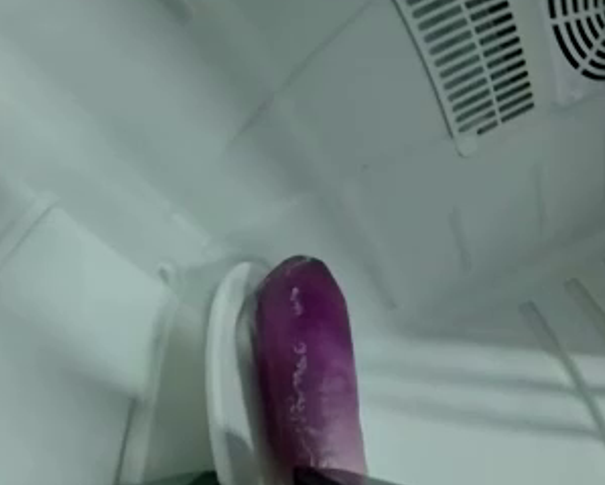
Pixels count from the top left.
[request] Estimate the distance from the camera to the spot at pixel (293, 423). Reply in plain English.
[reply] In this image, the depth of the spot at pixel (293, 423) is roughly 92 mm.
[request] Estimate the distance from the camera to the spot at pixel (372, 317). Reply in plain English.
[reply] In this image, the depth of the spot at pixel (372, 317) is roughly 237 mm.
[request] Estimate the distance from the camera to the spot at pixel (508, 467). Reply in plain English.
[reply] In this image, the depth of the spot at pixel (508, 467) is roughly 144 mm.
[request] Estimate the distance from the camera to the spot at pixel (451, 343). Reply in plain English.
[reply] In this image, the depth of the spot at pixel (451, 343) is roughly 221 mm.
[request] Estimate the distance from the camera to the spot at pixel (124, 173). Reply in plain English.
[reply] In this image, the depth of the spot at pixel (124, 173) is roughly 137 mm.
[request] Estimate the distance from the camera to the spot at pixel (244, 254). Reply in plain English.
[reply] In this image, the depth of the spot at pixel (244, 254) is roughly 188 mm.
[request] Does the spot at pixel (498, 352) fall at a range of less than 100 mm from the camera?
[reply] No.
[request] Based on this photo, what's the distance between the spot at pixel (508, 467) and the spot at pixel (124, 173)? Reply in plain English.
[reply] The spot at pixel (508, 467) and the spot at pixel (124, 173) are 278 mm apart.
